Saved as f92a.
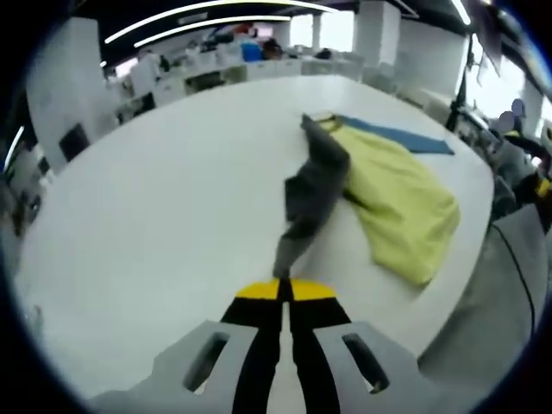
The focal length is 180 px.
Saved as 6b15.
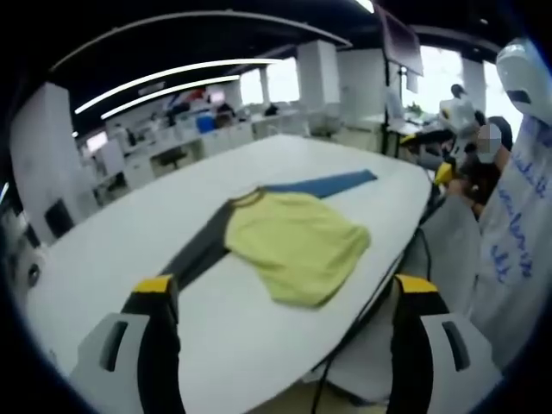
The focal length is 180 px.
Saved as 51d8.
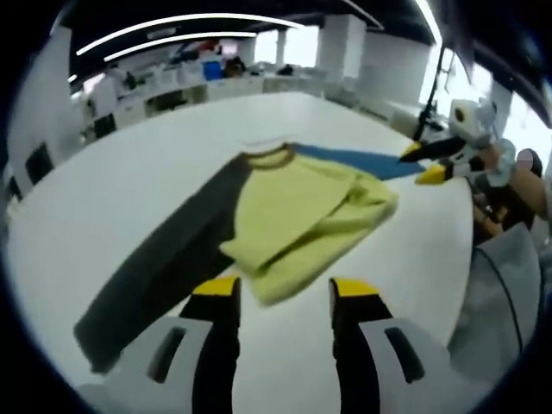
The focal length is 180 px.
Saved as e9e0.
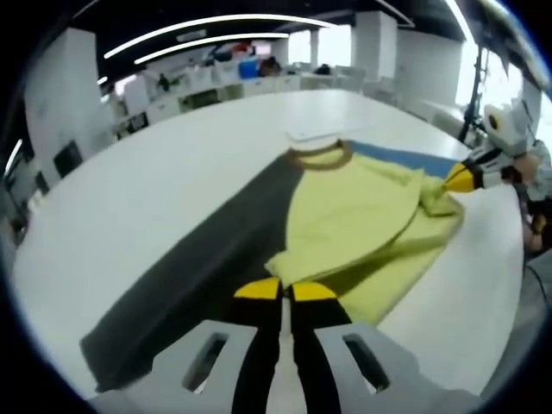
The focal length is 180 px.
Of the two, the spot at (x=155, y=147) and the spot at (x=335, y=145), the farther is the spot at (x=155, y=147).
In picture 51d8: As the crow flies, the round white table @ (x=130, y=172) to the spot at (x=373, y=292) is 49.5cm.
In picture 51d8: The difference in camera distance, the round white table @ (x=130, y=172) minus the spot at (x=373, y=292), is 24.0cm.
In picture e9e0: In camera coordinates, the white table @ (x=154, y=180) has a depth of 29.4cm.
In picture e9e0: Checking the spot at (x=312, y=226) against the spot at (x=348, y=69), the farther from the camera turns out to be the spot at (x=348, y=69).
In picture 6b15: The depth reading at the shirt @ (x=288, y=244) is 42.0cm.
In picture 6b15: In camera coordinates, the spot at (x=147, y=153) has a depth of 188.8cm.
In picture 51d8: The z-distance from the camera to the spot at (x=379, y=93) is 358.2cm.
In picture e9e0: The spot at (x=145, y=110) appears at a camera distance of 138.7cm.
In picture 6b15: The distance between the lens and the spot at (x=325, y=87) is 373.2cm.
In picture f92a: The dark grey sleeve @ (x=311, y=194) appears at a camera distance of 26.8cm.
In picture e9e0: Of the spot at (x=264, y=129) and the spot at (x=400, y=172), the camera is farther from the spot at (x=264, y=129).
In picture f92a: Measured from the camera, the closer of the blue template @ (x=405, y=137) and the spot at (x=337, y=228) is the spot at (x=337, y=228).
